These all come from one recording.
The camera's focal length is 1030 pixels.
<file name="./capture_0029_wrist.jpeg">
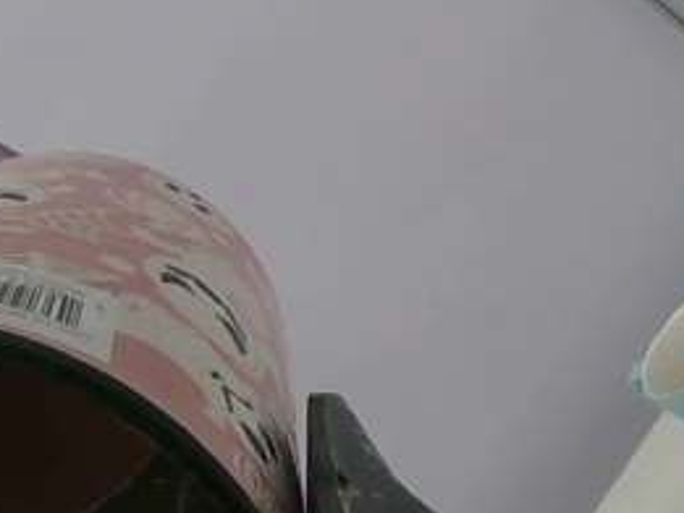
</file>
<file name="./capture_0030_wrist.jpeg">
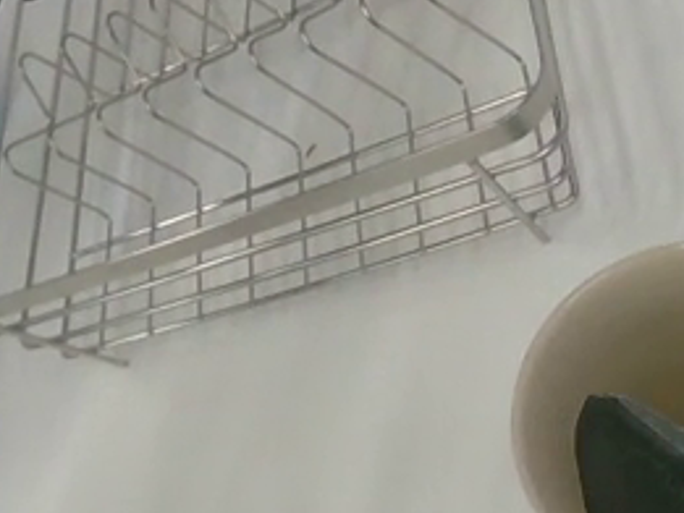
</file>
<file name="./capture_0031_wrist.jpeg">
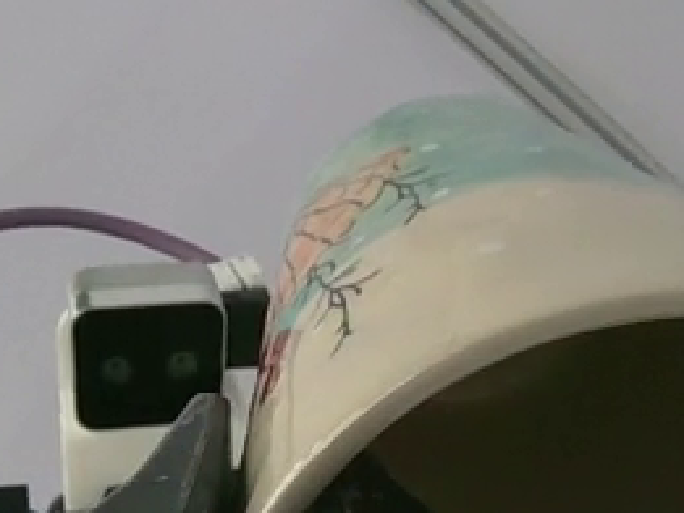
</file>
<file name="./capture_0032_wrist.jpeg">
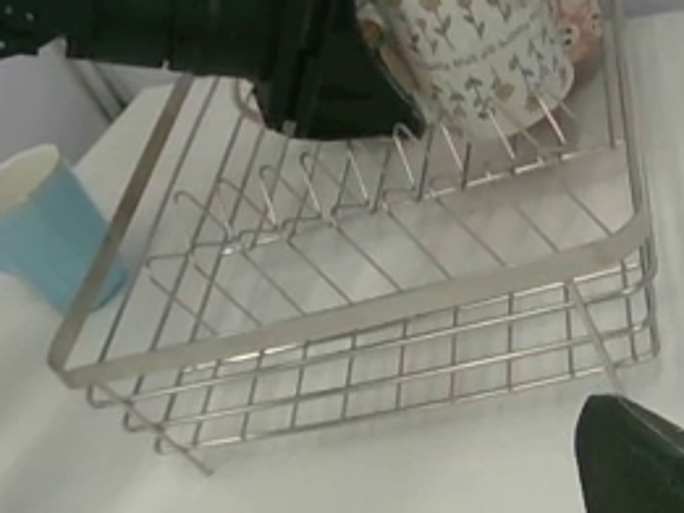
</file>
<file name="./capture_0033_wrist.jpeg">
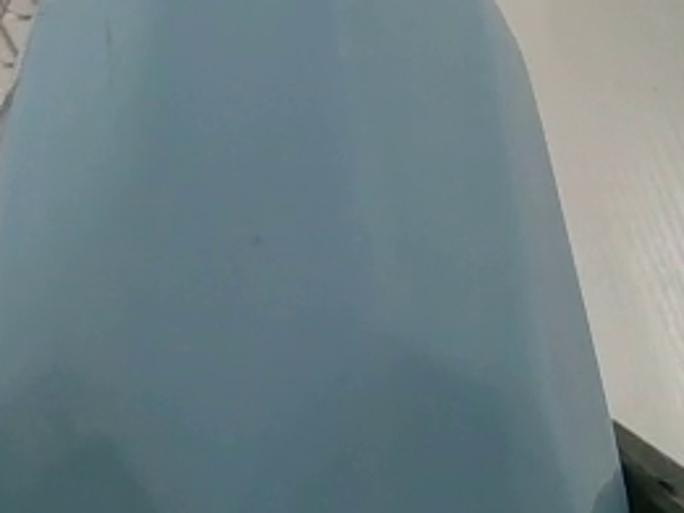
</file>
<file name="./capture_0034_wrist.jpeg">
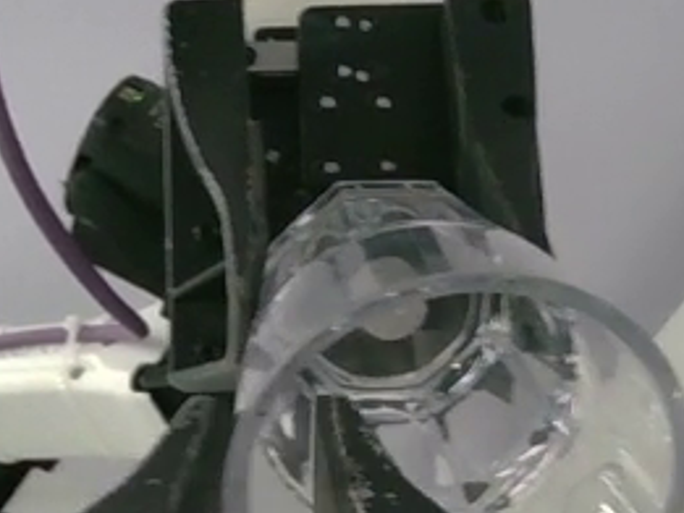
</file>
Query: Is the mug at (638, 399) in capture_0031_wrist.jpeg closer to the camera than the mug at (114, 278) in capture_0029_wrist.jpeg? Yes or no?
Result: No
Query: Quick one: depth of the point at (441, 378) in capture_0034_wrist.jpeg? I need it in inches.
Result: 7.2
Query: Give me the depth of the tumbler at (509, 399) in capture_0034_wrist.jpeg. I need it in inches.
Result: 7.1
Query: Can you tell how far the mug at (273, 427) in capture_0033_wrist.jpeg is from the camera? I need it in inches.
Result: 3.3
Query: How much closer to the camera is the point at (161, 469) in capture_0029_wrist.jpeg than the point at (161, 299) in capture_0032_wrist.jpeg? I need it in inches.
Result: 24.8
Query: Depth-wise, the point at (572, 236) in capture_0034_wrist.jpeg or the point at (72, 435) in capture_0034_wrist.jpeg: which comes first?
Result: point at (72, 435) in capture_0034_wrist.jpeg
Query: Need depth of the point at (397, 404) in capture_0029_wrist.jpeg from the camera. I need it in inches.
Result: 33.2
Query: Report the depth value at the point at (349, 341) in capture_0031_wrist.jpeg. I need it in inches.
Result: 4.0
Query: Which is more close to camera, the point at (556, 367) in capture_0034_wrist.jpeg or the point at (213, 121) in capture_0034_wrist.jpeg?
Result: point at (556, 367) in capture_0034_wrist.jpeg
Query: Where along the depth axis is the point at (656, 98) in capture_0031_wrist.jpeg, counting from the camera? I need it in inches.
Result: 34.4
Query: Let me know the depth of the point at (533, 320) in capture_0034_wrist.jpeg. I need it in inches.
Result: 7.0
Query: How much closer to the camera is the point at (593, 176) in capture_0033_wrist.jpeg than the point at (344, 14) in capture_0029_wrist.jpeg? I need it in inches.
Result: 18.4
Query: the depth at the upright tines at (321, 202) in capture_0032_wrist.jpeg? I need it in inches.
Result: 28.7
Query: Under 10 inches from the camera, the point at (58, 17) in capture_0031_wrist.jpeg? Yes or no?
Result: No
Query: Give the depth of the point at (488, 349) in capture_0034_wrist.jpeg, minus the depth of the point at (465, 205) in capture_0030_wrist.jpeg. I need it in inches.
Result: -11.9
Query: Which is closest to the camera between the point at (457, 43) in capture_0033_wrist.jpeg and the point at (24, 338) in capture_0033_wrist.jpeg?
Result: point at (24, 338) in capture_0033_wrist.jpeg
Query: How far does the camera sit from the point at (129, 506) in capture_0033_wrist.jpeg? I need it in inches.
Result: 3.2
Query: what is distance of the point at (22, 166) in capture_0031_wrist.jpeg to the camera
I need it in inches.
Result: 31.7
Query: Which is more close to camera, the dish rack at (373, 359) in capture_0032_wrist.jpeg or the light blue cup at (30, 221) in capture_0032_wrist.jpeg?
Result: dish rack
